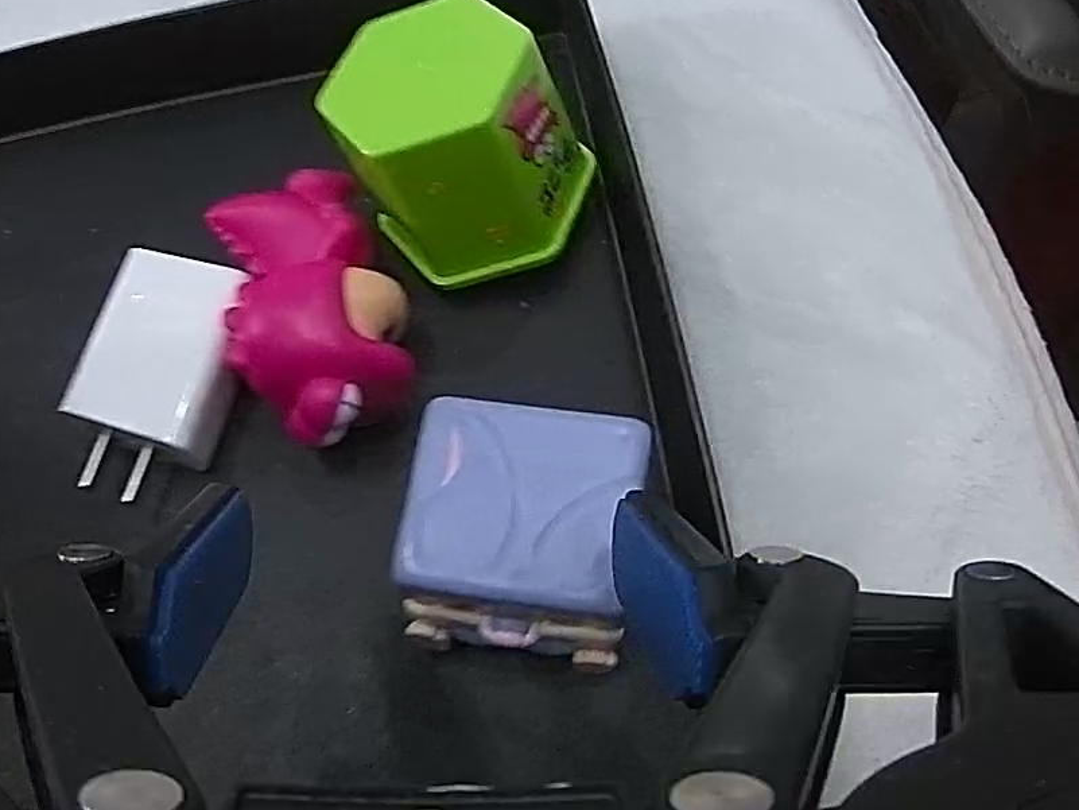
Query: Locate a white charger plug and estimate the distance from the camera (centimetres).
Result: (151, 375), 22.8 cm
Query: Give the pixel coordinates of a purple block toy.
Result: (516, 524)
Query: Give a pixel on a black tray, and its distance along the optical axis in centimetres.
Result: (535, 333), 24.1 cm
Query: Do you have the green hexagonal container in sight?
Result: yes
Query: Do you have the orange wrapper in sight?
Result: no
